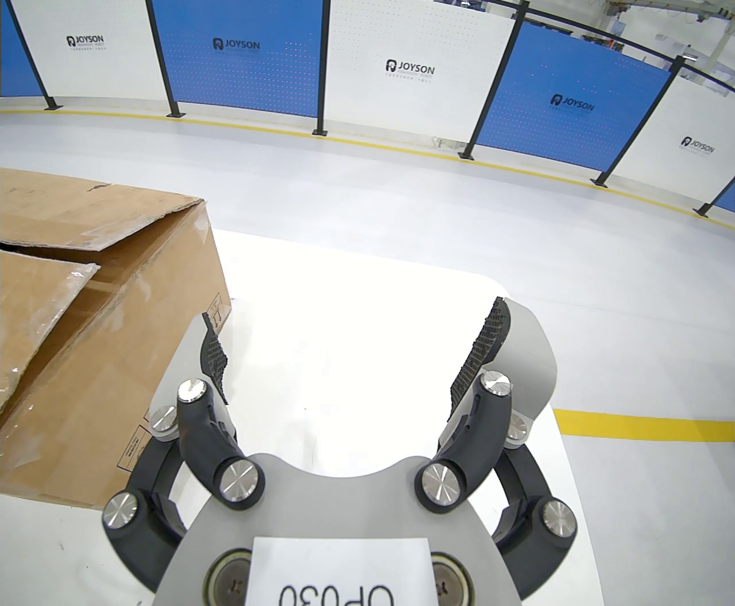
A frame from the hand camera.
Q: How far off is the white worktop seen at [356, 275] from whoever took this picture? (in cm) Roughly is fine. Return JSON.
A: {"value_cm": 44}
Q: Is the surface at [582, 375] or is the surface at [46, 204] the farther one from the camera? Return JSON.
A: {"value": "surface at [582, 375]"}
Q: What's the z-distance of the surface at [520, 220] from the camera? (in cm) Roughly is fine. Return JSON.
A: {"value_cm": 188}
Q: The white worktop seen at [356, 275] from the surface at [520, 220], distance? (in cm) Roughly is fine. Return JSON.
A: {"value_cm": 192}
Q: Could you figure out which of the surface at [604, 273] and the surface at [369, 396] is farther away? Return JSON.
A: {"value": "surface at [604, 273]"}
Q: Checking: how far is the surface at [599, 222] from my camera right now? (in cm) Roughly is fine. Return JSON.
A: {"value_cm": 201}
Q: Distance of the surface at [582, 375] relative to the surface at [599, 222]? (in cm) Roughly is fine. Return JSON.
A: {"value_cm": 164}
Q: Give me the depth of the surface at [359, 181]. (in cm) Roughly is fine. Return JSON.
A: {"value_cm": 203}
